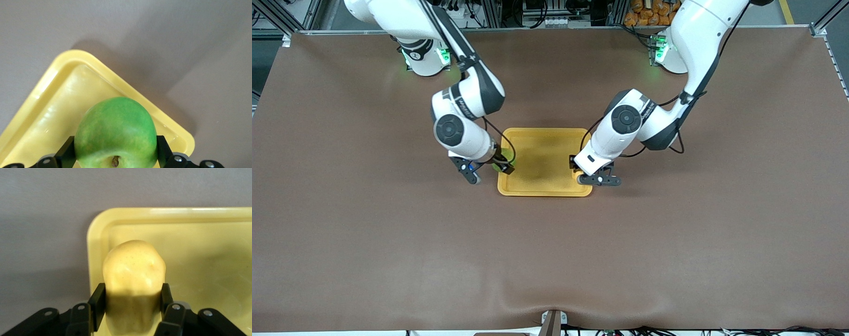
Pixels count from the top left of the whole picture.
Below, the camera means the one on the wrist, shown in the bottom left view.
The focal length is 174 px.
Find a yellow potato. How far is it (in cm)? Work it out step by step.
Pixel: (133, 284)
Endpoints: (106, 289), (162, 285)
Span in pixels = sqrt((162 - 106)**2 + (289 - 285)**2) = 56 px
Real span ~ 4.6 cm
Distance = focal length * real span / span in pixels = 174 * 4.6 / 56 = 14.3 cm
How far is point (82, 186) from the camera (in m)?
0.211
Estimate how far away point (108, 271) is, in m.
0.140
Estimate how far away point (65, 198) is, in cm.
21.0
